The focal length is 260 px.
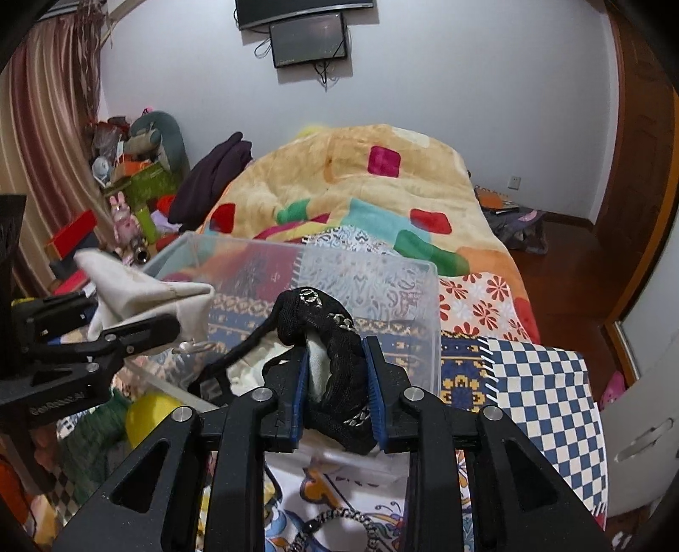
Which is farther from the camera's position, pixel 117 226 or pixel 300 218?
pixel 117 226

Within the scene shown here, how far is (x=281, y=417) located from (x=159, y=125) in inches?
75.91

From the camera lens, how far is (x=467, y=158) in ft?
4.305

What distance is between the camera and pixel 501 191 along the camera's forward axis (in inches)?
55.06

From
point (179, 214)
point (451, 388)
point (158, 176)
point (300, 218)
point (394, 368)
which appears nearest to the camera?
point (394, 368)

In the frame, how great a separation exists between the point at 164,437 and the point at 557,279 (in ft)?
5.219

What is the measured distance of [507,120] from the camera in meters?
1.074

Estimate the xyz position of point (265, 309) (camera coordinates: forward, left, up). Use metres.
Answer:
(0.272, 0.070, -0.029)

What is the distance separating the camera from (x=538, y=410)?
15.4 cm

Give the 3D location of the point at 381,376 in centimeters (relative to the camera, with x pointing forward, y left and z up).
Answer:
(8.6, -1.7, -3.3)

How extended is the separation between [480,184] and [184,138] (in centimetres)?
200.3

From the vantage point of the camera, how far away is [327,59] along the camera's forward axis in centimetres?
100.0

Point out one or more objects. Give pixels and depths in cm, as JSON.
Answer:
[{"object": "cloth", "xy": [127, 289], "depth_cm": 11.9}]

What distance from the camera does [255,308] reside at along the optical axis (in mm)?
274

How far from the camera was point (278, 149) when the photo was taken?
0.763 metres

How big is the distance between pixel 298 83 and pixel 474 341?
1532 mm

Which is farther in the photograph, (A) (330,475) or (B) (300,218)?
(B) (300,218)

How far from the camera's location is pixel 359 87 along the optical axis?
1.143 m
